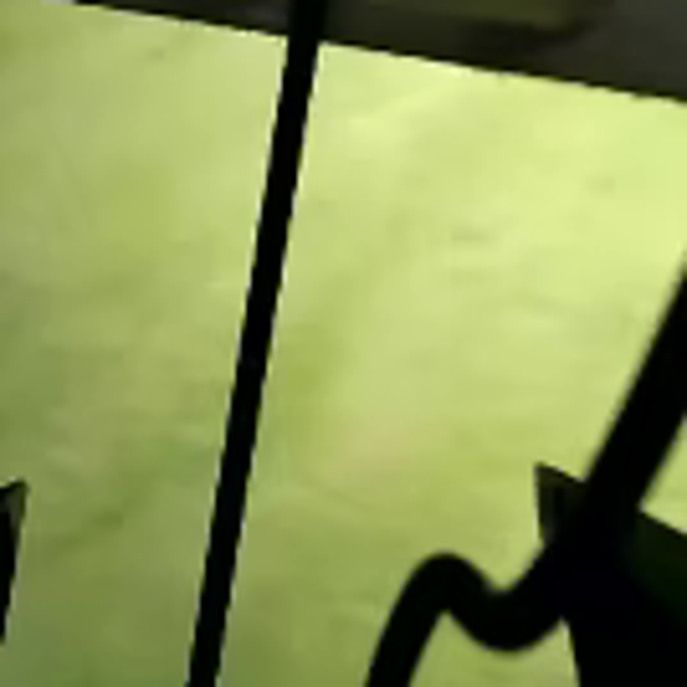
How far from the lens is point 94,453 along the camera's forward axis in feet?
0.690

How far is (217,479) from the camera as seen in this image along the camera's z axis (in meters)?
0.203

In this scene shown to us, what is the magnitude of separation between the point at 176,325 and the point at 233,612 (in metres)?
0.049

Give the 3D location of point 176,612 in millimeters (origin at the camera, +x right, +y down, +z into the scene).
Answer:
(-29, 46, 210)

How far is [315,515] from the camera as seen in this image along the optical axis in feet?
0.646

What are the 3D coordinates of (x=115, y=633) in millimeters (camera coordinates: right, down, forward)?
(-40, 51, 215)

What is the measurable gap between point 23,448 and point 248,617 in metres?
0.050

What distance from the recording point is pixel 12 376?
0.703 feet

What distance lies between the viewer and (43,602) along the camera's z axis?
21.9cm

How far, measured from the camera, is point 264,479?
0.654 ft

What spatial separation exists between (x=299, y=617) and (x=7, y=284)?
76 millimetres

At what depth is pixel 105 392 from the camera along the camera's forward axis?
0.681 ft

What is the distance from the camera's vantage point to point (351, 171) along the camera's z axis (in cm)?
18.6

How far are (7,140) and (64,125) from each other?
0.012 m

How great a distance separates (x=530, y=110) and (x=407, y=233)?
2.5 cm

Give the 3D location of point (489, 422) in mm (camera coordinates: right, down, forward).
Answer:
(22, 12, 185)

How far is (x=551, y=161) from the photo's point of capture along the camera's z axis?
175mm

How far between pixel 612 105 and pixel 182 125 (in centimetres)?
6.7
